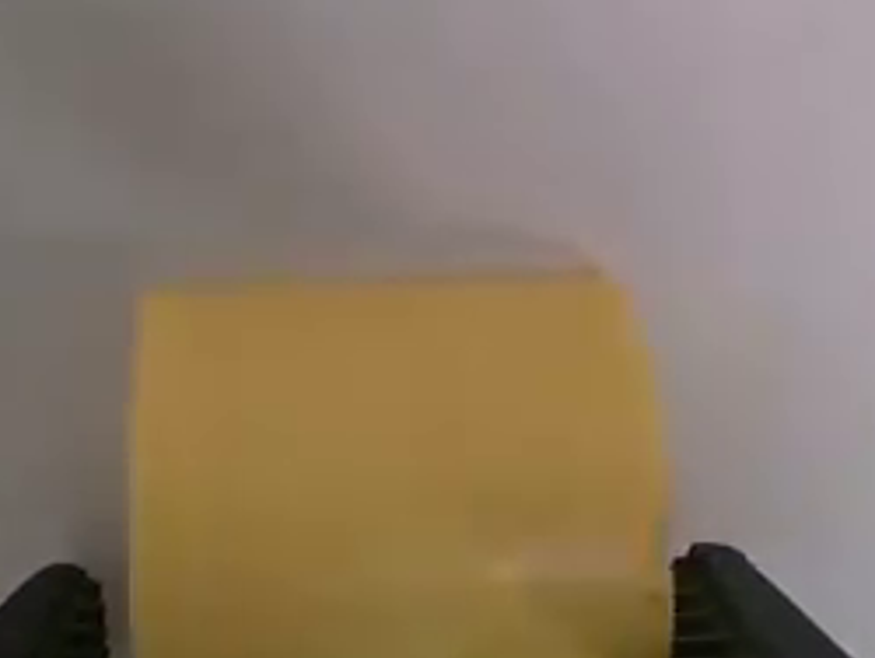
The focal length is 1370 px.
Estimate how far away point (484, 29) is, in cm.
8.6
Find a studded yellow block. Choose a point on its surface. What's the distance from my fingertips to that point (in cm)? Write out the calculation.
Where the fingertips would meet: pixel (390, 631), depth: about 9.5 cm
Studded yellow block: pixel (404, 593), depth: about 7.7 cm
Ahead = object depth - fingertip depth = 7.7 - 9.5 = -1.8 cm
Right of the fingertips: about 0.1 cm
Down from the fingertips: about -0.9 cm
Distance = sqrt(ahead^2 + right^2 + down^2) = sqrt((-1.8)^2 + 0.1^2 + (-0.9)^2) = 2.0 cm
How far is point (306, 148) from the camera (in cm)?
8.7
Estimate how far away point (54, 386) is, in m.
0.091
